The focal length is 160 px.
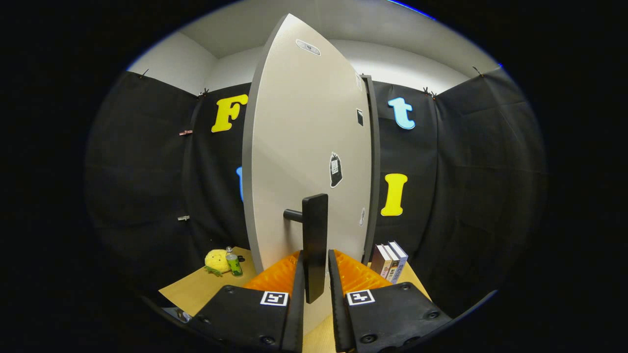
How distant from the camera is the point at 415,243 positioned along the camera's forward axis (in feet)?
2.939

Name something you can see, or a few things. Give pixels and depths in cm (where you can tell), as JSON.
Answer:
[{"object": "wooden table", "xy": [196, 291]}, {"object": "small green bottle", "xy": [234, 263], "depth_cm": 55.1}]

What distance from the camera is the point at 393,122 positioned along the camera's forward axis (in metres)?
0.836

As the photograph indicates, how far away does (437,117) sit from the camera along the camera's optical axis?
0.790 meters

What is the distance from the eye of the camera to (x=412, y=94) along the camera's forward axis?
804 millimetres

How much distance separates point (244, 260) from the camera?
2.367 ft

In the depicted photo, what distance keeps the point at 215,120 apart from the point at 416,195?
4.484 feet

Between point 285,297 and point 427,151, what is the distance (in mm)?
1088

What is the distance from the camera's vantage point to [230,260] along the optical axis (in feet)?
1.786

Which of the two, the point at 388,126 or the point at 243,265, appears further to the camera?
the point at 388,126

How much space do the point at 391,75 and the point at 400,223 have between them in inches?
47.21

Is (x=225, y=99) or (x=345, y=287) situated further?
(x=225, y=99)

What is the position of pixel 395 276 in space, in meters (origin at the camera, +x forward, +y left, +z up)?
(0.461, -0.296, -0.412)

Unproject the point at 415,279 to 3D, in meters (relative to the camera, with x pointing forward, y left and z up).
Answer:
(0.531, -0.469, -0.535)

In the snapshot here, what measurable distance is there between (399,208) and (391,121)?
60.9cm

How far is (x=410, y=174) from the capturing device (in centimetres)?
86.0

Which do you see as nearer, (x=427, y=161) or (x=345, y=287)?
(x=345, y=287)

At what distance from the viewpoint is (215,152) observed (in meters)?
0.800
